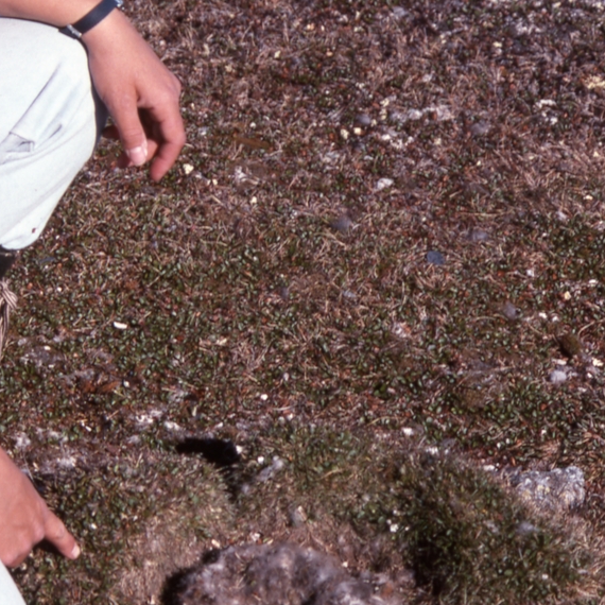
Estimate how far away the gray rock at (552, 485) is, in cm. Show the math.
Endpoints: (513, 486), (585, 480)
Physical span ≈ 21.1 cm
Span in pixels = √((585 - 513)² + (486 - 480)²) = 72 px
Focal length ≈ 1120 px
Depth = focal length × physical span / span in pixels = 1120 × 21.1 / 72 = 328.2 cm
